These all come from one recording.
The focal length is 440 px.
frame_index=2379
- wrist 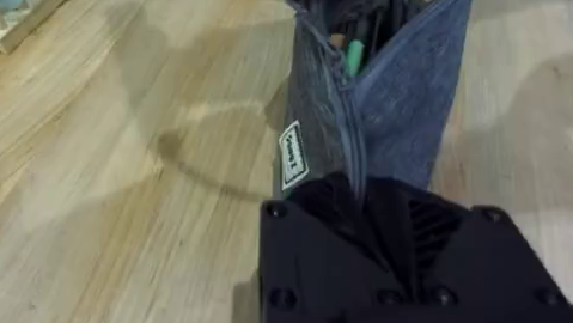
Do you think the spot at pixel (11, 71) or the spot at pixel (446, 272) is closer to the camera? The spot at pixel (446, 272).
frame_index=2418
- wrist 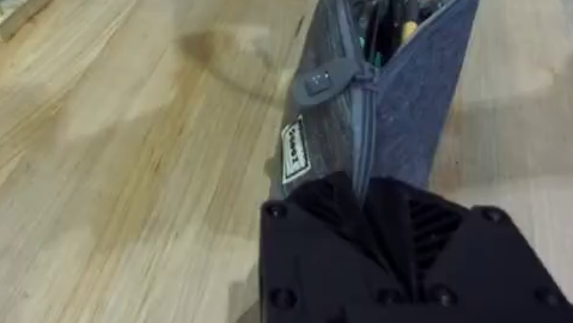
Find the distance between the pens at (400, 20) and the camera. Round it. About 12 in.
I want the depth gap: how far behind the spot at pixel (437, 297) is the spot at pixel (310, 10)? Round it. About 11 in.
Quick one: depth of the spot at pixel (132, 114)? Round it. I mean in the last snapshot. About 11 in.
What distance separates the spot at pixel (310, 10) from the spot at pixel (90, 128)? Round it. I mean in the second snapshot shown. About 8 in.
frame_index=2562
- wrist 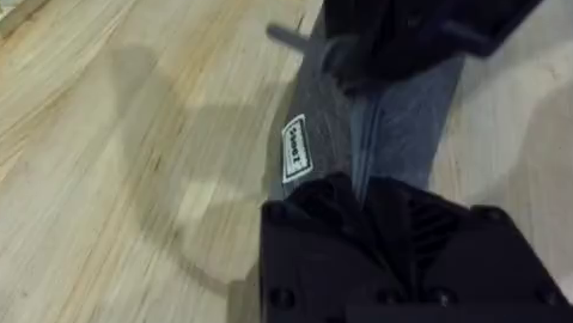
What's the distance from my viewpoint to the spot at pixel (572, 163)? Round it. About 13 in.
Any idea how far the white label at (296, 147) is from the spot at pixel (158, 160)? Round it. About 4 in.
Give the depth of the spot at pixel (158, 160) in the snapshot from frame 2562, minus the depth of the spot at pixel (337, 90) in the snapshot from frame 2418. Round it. 2 in.
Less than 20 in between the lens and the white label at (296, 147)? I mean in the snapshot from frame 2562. Yes.
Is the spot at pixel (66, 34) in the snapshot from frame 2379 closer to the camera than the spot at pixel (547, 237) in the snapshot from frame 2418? No.
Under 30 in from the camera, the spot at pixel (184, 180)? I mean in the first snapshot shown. Yes.
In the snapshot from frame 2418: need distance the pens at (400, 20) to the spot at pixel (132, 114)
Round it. About 8 in.
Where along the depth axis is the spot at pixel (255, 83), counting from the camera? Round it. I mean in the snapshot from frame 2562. About 13 in.
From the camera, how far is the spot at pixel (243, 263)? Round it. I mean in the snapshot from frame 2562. About 10 in.
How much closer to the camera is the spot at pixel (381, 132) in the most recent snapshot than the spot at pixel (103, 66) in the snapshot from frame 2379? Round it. 5 in.
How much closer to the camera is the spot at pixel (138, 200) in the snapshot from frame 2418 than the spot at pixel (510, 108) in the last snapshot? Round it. 3 in.
